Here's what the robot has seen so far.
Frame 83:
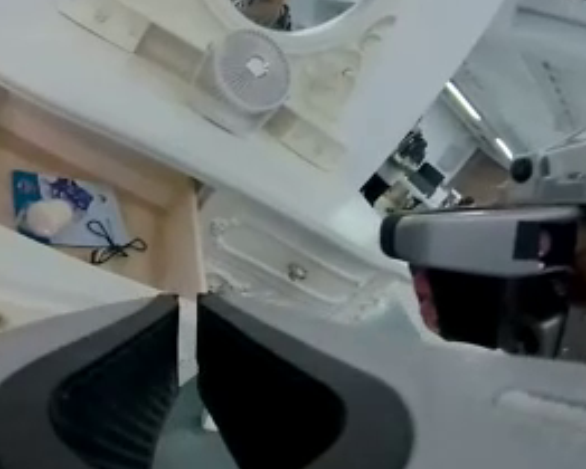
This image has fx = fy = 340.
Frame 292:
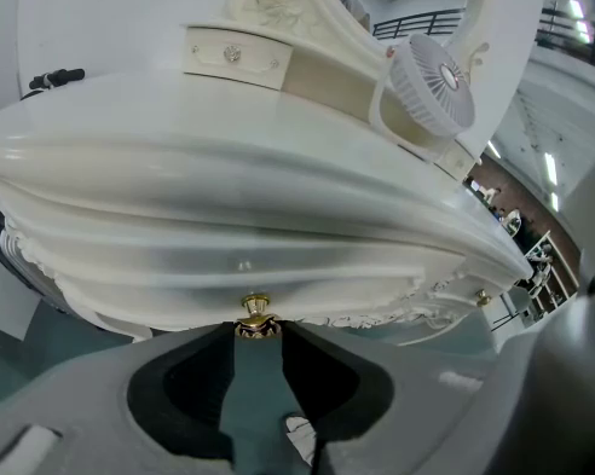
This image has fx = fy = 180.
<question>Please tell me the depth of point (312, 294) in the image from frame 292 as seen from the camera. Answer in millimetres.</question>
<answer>128 mm</answer>
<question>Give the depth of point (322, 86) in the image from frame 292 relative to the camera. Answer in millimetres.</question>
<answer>273 mm</answer>
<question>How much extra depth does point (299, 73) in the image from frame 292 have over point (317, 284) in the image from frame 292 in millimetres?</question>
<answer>127 mm</answer>
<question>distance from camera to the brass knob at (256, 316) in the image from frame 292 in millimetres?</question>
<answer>109 mm</answer>
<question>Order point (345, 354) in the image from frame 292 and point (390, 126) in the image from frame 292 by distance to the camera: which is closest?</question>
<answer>point (345, 354) in the image from frame 292</answer>
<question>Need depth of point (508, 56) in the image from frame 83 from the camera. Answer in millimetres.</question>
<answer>3290 mm</answer>
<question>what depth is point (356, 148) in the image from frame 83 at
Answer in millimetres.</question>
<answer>1026 mm</answer>
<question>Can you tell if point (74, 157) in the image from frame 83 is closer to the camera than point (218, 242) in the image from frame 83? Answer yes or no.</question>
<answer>yes</answer>
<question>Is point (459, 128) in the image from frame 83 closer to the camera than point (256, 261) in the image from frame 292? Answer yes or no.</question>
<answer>no</answer>
